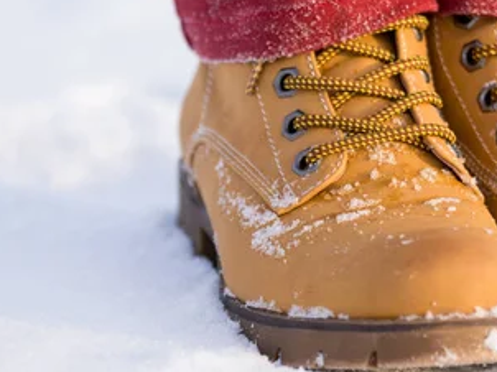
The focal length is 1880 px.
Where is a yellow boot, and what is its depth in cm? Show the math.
Position in the image: (348, 211)
Edge pixels: (222, 66), (479, 362)
Span in pixels = √((479 − 222)² + (362 − 66)²) = 392 px
True span ≈ 15.7 cm
Depth = focal length × true span / span in pixels = 1880 × 15.7 / 392 = 75.3 cm
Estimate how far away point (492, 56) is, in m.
0.817
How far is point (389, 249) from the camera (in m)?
0.716
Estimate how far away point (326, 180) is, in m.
0.755
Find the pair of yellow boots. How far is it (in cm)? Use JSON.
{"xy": [436, 224], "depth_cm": 73.0}
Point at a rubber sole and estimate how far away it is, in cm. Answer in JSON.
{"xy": [359, 331], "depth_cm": 70.7}
